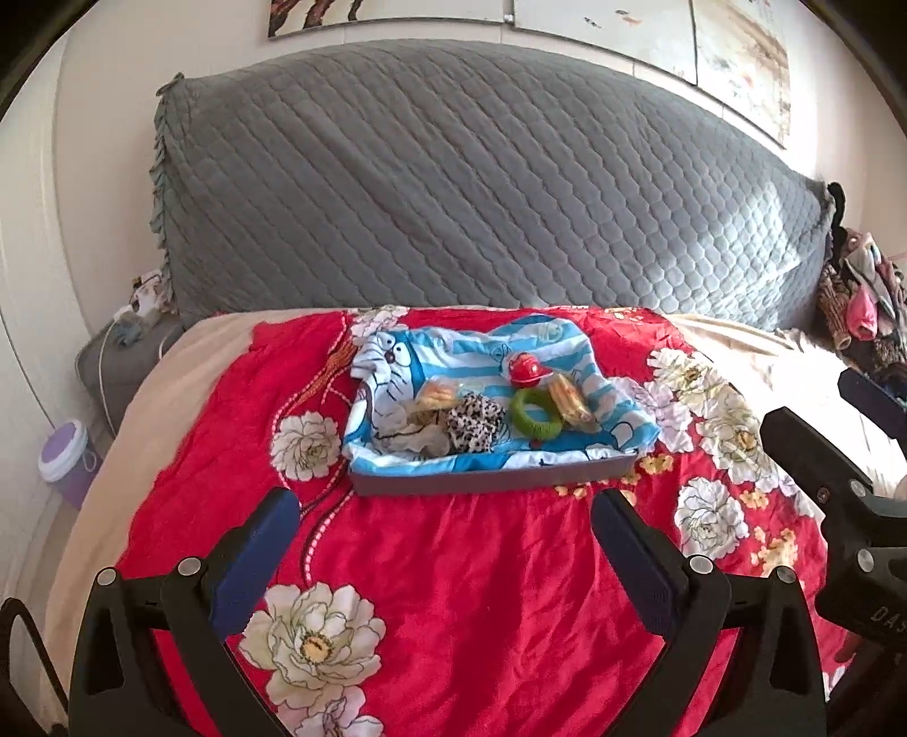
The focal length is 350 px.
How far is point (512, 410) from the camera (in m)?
0.401
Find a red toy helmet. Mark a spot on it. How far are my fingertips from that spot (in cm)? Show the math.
Where the fingertips would meet: pixel (447, 479), depth ≈ 13.1 cm
Red toy helmet: pixel (526, 369), depth ≈ 43.4 cm
Forward = object depth - fingertip depth = 43.4 - 13.1 = 30.3 cm
Right of the fingertips ≈ 10.0 cm
Down from the fingertips ≈ -5.9 cm
Straight-line distance = sqrt(forward^2 + right^2 + down^2) = sqrt(30.3^2 + 10.0^2 + (-5.9)^2) = 32.4 cm
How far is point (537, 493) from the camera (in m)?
0.335
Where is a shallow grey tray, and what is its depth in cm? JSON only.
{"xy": [494, 483], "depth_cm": 33.4}
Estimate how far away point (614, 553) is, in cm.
9.0
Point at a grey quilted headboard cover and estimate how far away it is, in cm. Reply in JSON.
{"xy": [482, 187], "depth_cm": 58.8}
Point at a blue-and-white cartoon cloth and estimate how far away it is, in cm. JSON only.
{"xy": [454, 346], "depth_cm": 48.8}
